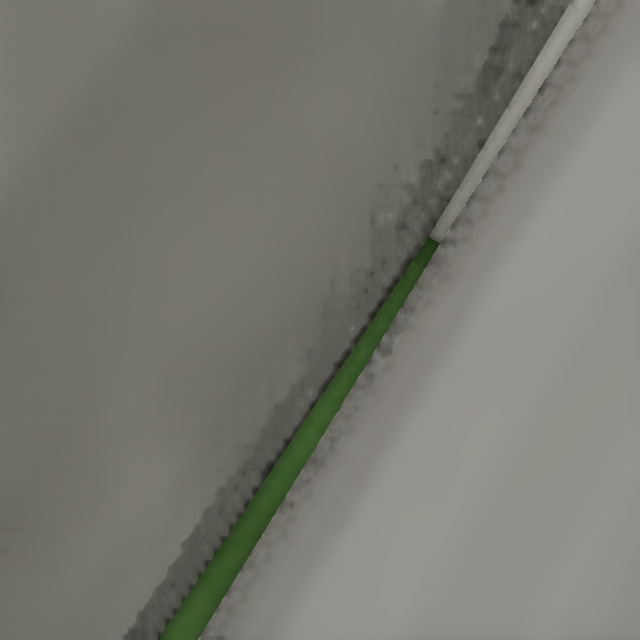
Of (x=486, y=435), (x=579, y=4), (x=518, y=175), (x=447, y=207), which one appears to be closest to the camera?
(x=486, y=435)

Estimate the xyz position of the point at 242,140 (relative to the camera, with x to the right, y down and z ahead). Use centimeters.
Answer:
(-1.7, -4.0, 9.0)

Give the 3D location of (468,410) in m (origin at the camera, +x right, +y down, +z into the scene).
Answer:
(0.028, 0.017, 0.075)

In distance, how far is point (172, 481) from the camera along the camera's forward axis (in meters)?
0.20

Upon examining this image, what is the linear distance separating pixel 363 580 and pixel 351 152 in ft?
0.48

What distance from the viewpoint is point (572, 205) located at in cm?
9.1

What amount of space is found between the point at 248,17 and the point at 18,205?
0.05m

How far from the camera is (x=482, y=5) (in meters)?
0.23

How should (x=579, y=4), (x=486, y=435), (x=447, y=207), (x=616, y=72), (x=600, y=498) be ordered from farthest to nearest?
(x=447, y=207), (x=579, y=4), (x=616, y=72), (x=486, y=435), (x=600, y=498)

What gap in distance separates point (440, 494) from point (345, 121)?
0.12m

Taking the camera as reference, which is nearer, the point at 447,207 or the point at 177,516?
the point at 177,516

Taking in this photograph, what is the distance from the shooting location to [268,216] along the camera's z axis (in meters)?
0.13

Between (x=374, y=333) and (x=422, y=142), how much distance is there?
1.28 metres

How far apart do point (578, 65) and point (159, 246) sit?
0.40 metres

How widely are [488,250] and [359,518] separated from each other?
129 millimetres

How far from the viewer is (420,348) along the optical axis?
0.20m

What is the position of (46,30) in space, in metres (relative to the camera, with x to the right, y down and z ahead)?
(-0.030, -0.032, 0.044)

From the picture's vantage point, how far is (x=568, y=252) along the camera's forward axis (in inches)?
2.92

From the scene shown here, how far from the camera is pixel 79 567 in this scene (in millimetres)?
153

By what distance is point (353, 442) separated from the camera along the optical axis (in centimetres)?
23.7

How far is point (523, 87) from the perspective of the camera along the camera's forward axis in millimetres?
1585

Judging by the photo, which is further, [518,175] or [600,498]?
[518,175]

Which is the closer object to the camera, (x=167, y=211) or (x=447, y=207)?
(x=167, y=211)
